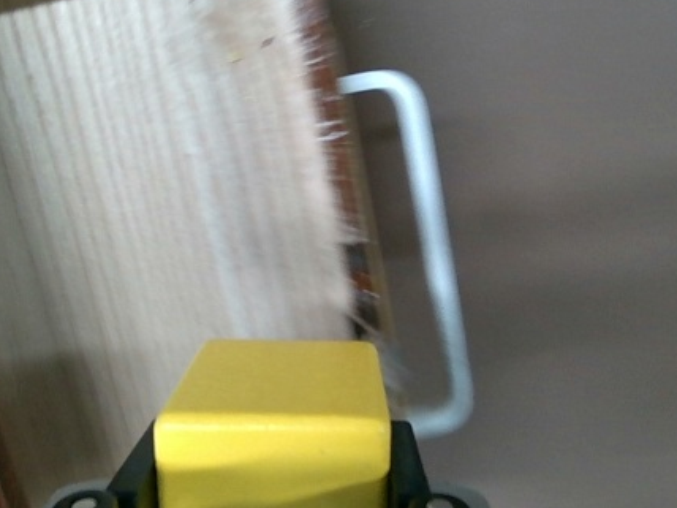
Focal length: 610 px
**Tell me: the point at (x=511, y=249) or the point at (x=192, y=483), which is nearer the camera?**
The point at (x=192, y=483).

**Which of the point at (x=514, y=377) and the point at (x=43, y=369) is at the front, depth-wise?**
The point at (x=43, y=369).

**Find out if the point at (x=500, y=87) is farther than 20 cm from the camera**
Yes.

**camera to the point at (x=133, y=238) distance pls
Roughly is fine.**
~30 cm.

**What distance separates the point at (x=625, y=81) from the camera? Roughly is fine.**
~39 cm.

